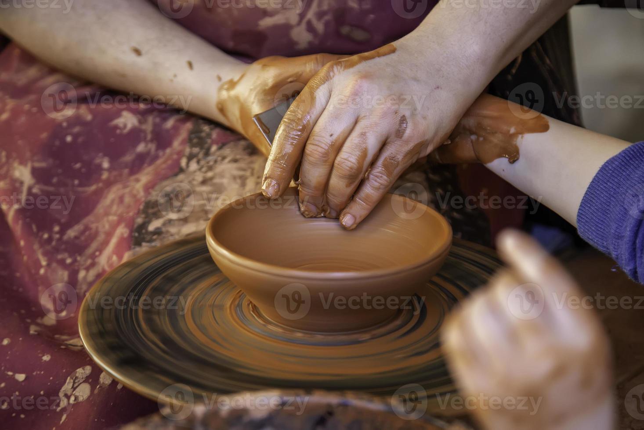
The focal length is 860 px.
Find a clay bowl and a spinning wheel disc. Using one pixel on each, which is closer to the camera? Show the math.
Clay bowl: at (327, 259), depth ≈ 65.8 cm
Spinning wheel disc: at (252, 349), depth ≈ 55.8 cm
Compare the depths: 55.8 < 65.8
Closer to the camera: spinning wheel disc
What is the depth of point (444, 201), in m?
0.76
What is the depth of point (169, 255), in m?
0.67
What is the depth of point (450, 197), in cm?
76.2
